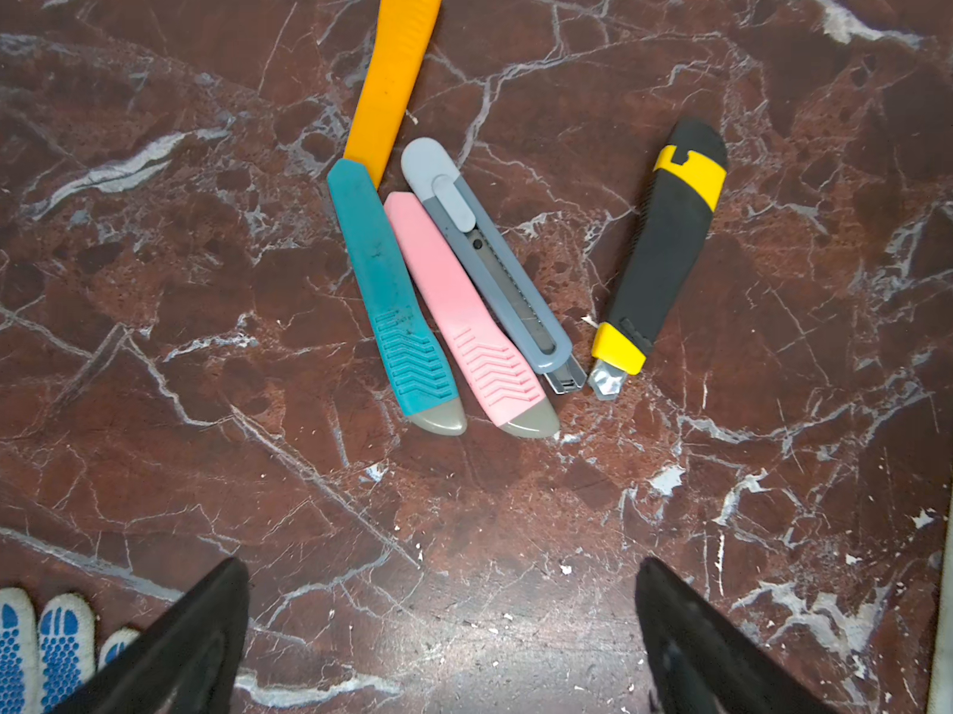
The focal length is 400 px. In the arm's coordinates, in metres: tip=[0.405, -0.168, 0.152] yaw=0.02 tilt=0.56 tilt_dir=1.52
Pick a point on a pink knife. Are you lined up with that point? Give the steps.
Pink knife: pixel (502, 380)
Spot straight below the gripper: (435, 470)
Offset right in the picture: about 0.037 m
Offset up in the picture: about 0.049 m
Picture right, in the arm's axes = (cos(yaw), sin(yaw)) = (cos(0.02), sin(0.02)) = (1.000, 0.020)
Picture up, in the arm's axes = (-sin(yaw), cos(yaw)) = (-0.020, 1.000)
Move = offset right * picture right + offset up * picture up = 0.037 * (1.000, 0.020) + 0.049 * (-0.020, 1.000) = (0.036, 0.050) m
New position = tip + move = (0.405, -0.168) + (0.036, 0.050) = (0.441, -0.118) m
Length of the move = sqrt(0.036^2 + 0.050^2) = 0.062 m
Lined up (within 0.02 m)? 0.062 >= 0.02, so no
